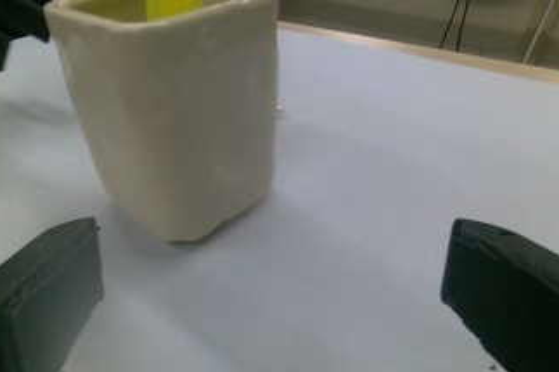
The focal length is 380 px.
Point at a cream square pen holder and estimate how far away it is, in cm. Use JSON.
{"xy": [172, 78], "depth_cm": 13.3}
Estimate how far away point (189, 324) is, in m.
0.160
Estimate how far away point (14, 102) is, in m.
0.342
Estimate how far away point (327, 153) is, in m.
0.255
